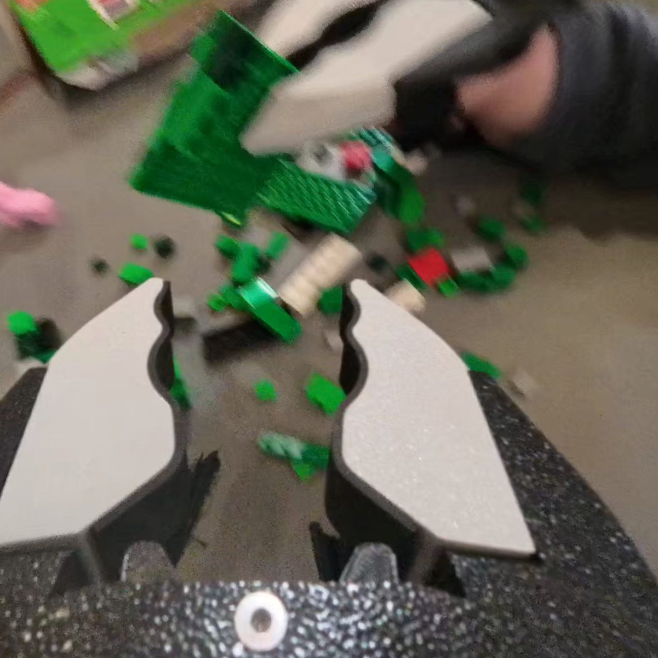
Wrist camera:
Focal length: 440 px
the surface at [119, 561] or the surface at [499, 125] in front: The surface at [119, 561]
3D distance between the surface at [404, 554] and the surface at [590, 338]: 7in
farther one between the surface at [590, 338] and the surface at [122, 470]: The surface at [590, 338]
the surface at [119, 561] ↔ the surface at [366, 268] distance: 8in
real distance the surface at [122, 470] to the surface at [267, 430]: 5in
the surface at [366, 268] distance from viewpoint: 10in
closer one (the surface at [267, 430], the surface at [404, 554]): The surface at [404, 554]
